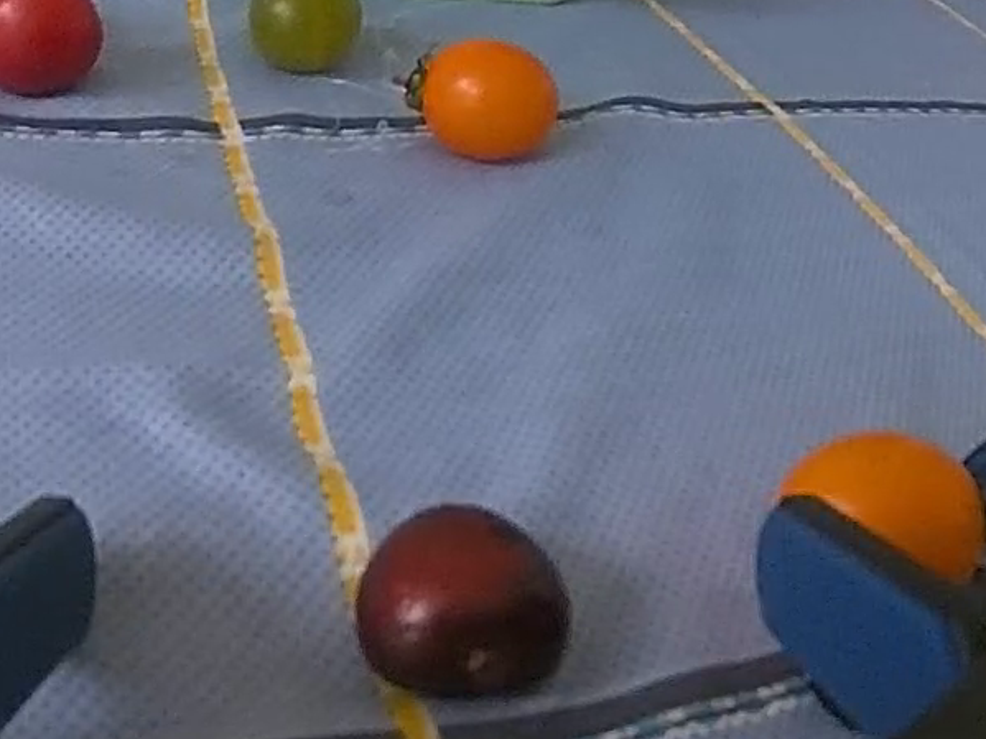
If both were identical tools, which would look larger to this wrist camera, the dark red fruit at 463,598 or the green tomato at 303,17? The dark red fruit
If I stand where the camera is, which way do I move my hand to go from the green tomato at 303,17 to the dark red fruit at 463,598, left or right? Right
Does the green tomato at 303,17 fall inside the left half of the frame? Yes
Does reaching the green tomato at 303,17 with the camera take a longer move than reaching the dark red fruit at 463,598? Yes
